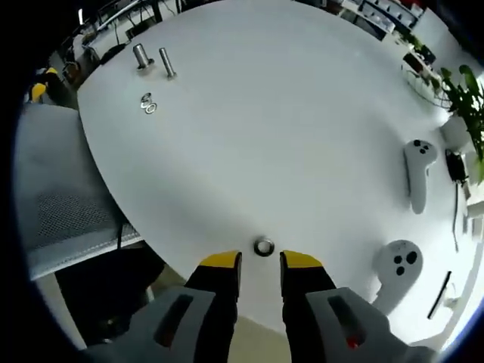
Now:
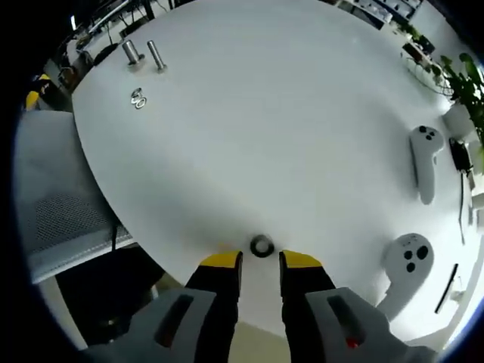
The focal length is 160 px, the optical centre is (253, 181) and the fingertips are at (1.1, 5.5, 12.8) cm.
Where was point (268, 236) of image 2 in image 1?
[269, 237]
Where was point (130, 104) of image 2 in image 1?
[140, 109]
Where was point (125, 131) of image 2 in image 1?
[134, 135]
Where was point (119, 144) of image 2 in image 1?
[128, 146]
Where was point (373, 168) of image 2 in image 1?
[368, 178]
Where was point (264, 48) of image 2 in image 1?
[269, 60]
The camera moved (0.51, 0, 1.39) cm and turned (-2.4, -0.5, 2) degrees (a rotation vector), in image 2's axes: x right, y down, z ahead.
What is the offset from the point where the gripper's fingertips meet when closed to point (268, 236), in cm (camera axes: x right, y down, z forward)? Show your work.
In image 1: (269, 237)
Lens distortion: small
With the camera's turn undone = (269, 237) rotated by (2.4, 0.5, -2) degrees = (272, 229)
Parallax in y = 229 − 236 = -7 px, too small to triangulate
Depth by eye ≈ 12.6 cm
Right of the camera ≈ 1.2 cm
Down from the camera ≈ 4.5 cm
From the fingertips = (right, down, depth) − fingertips = (1.2, 4.5, 12.6) − (1.1, 5.5, 12.8) = (0.1, -1.0, -0.2) cm
Between the fingers? yes
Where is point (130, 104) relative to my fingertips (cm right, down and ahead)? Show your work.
In image 1: (140, 109)
Lens distortion: too large to triangulate
Depth by eye ≈ 15.6 cm
Right of the camera ≈ -17.5 cm
Down from the camera ≈ -10.9 cm
From the fingertips = (right, down, depth) − fingertips = (-17.5, -10.9, 15.6) − (1.1, 5.5, 12.8) = (-18.6, -16.4, 2.8) cm
Between the fingers? no
